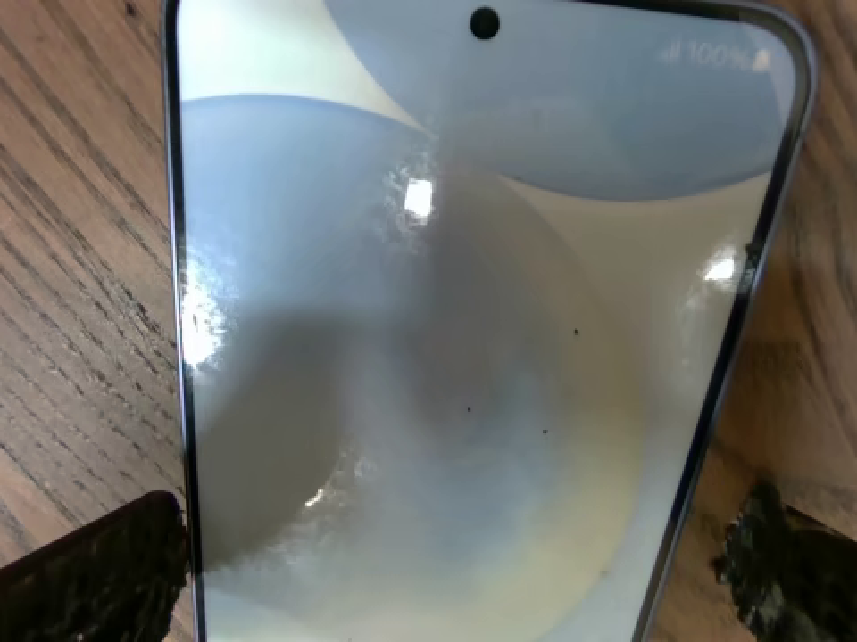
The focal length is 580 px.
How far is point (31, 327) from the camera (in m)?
0.096
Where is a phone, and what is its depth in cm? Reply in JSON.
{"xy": [481, 177], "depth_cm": 7.8}
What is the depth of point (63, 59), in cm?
8.2
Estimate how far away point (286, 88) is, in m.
0.075
